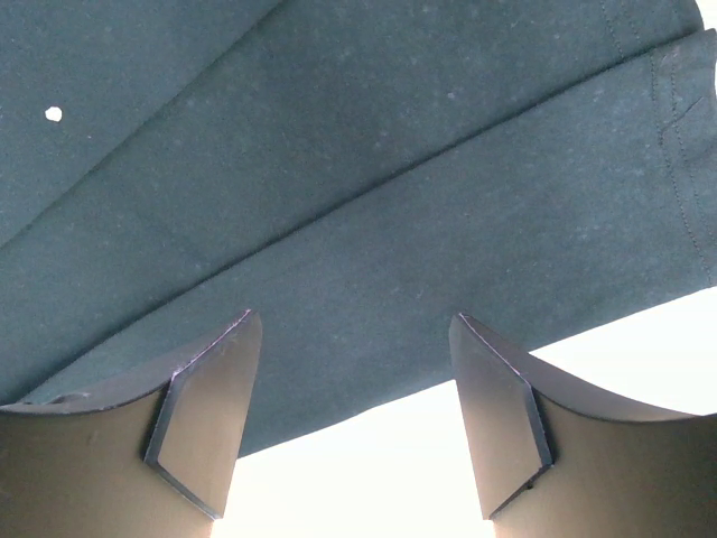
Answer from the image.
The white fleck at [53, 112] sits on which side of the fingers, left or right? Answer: Easy: left.
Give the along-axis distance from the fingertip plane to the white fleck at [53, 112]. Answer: 10.4 centimeters.
